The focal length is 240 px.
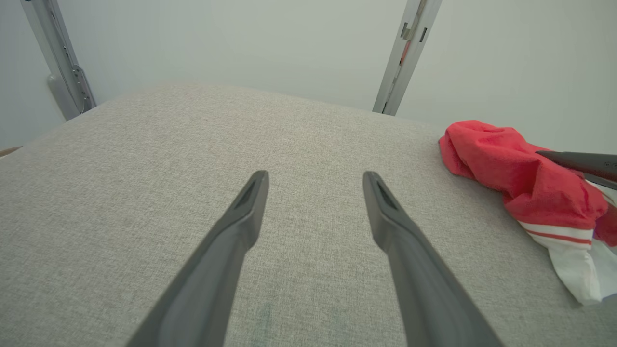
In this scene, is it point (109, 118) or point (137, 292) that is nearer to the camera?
point (137, 292)

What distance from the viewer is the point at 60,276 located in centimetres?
15.2

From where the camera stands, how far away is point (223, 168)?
246 mm

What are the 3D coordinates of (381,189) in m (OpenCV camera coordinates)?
(0.028, 0.009, 0.091)

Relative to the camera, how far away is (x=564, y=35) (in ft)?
1.827

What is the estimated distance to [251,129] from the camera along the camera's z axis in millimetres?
311

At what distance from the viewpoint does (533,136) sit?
2.373 feet

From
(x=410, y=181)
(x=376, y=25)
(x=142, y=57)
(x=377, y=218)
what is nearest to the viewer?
(x=377, y=218)

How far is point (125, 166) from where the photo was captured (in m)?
0.232

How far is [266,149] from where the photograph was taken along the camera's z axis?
0.916 ft

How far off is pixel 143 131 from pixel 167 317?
0.966 ft

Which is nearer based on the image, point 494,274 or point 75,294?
point 75,294

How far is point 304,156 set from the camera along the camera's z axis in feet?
0.916

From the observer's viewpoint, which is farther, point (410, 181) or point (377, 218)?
point (410, 181)

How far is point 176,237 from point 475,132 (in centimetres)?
31.8

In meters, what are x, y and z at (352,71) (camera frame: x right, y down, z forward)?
(0.126, -0.273, 0.670)

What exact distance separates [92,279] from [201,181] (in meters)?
0.107

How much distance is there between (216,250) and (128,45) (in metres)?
0.899

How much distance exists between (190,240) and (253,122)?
188 millimetres

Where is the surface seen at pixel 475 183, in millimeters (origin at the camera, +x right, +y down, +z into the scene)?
(205, 21, 283)

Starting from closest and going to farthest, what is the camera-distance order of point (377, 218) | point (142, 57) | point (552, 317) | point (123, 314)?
point (377, 218) < point (123, 314) < point (552, 317) < point (142, 57)

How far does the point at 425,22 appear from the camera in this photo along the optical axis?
0.585 metres

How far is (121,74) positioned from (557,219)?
3.478ft
